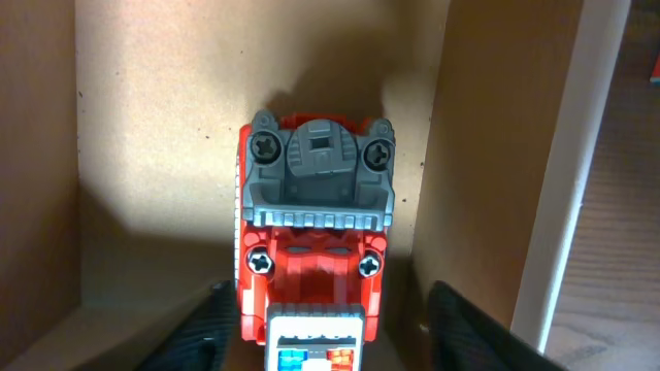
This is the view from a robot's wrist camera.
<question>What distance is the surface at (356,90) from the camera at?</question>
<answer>~17.1 centimetres</answer>
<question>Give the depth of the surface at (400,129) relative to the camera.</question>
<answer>~17.6 centimetres</answer>
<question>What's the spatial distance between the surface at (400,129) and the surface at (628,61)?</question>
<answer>~13.1 centimetres</answer>
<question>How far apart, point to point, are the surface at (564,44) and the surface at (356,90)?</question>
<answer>~9.5 centimetres</answer>
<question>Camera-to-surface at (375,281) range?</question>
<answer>~12.3 centimetres</answer>
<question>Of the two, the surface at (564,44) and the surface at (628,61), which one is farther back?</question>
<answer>the surface at (628,61)</answer>
